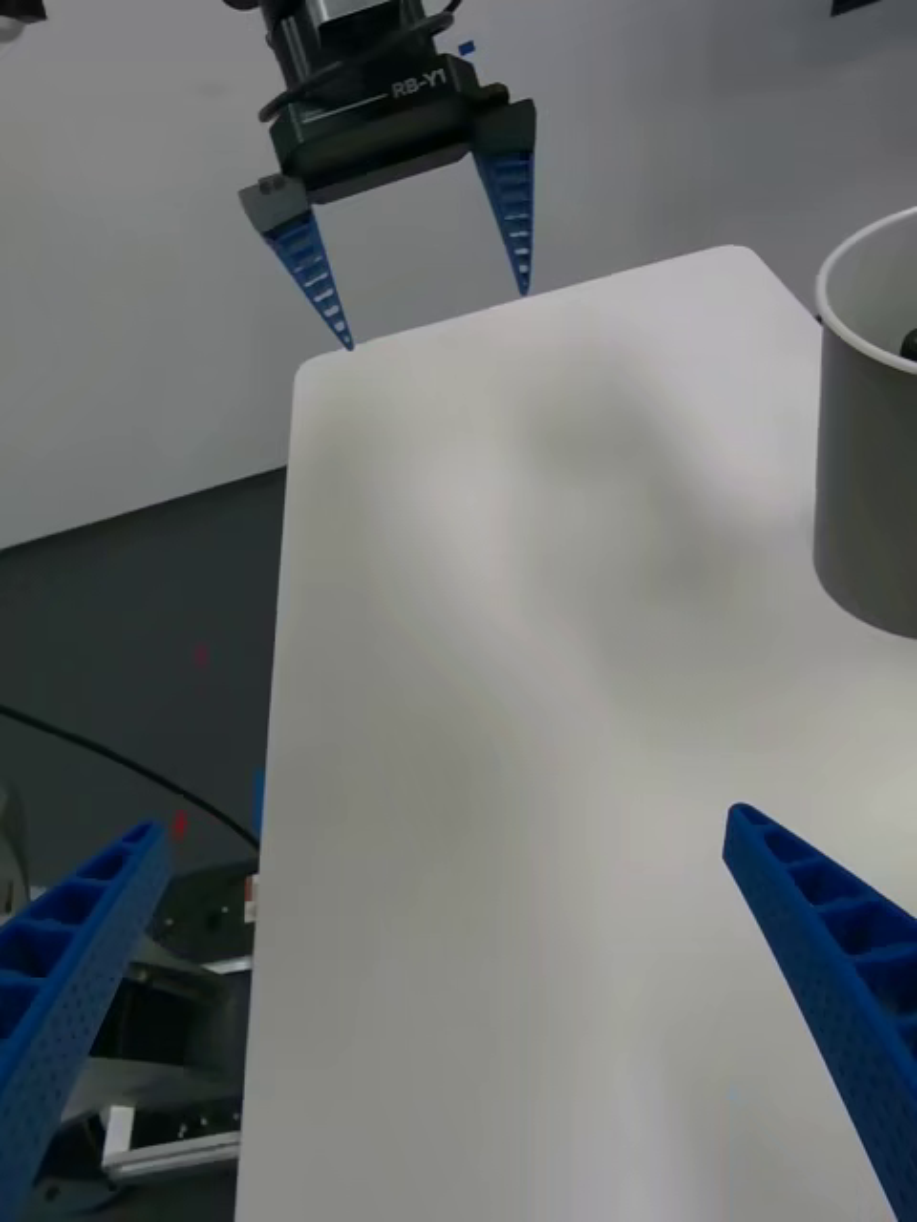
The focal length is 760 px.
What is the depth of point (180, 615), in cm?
185.9
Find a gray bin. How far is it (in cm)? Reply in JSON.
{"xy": [870, 461], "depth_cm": 45.0}
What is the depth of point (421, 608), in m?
0.660
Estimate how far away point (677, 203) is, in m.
1.723
